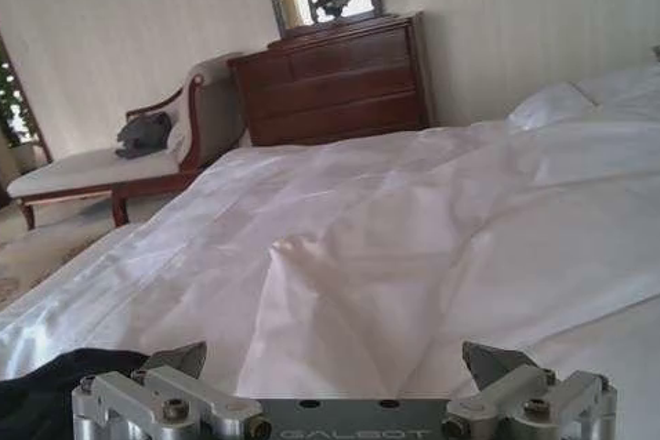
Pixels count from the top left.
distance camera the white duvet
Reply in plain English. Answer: 0.59 metres from the camera.
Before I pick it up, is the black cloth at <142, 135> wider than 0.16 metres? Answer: yep
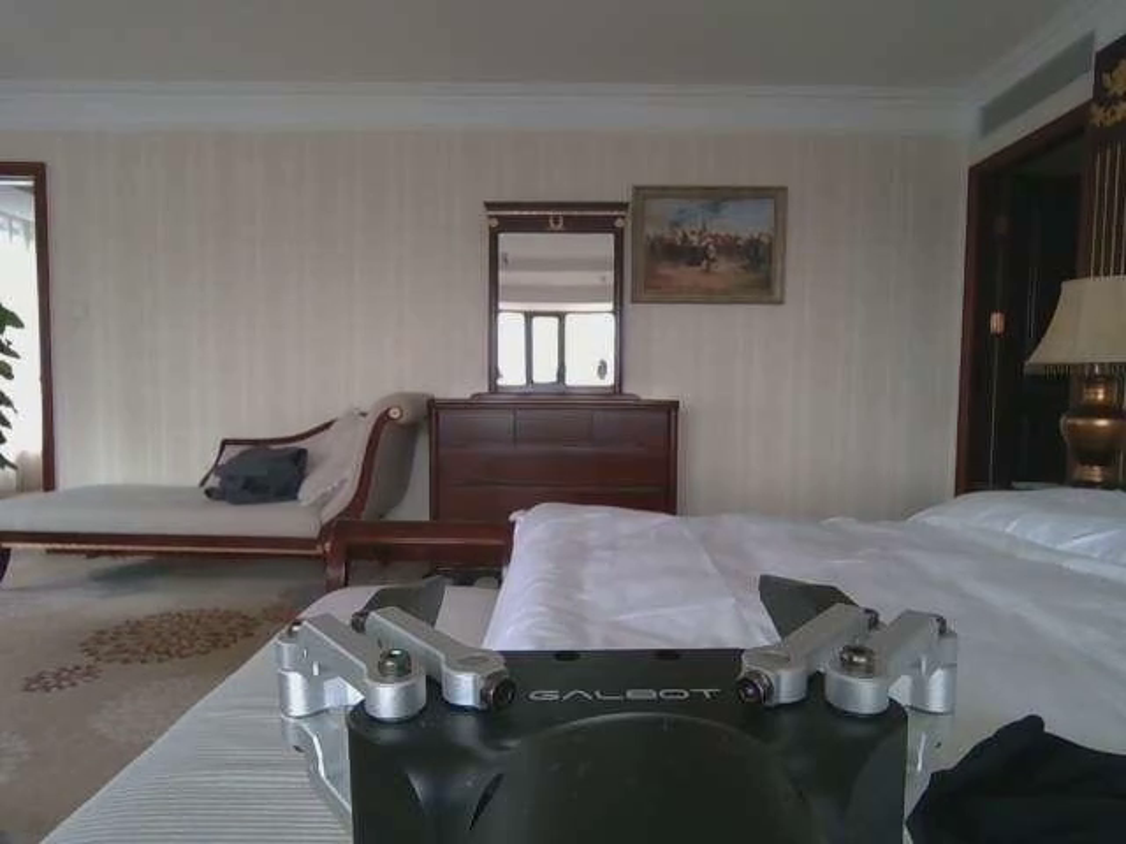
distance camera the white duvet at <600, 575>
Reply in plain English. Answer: 1.14 metres from the camera.
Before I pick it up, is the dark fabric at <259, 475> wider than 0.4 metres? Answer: nope
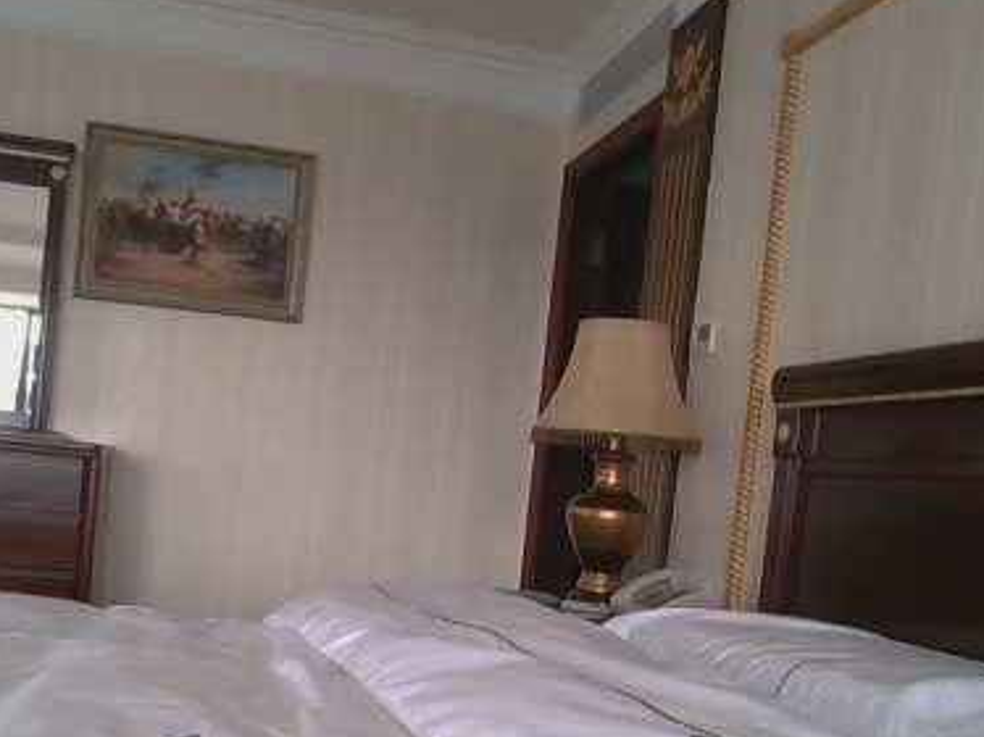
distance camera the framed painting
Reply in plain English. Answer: 3.65 metres from the camera.
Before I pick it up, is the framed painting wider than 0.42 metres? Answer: yep
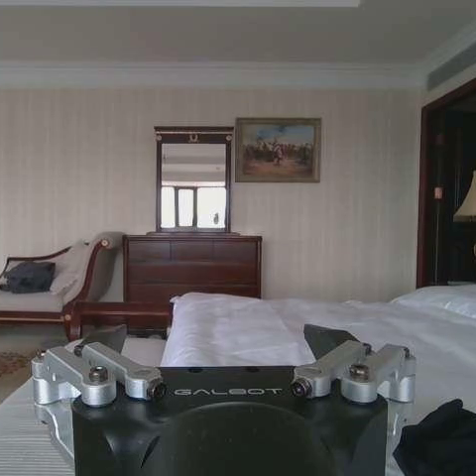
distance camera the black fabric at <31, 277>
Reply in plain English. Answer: 3.18 metres from the camera.
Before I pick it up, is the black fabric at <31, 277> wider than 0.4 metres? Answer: nope
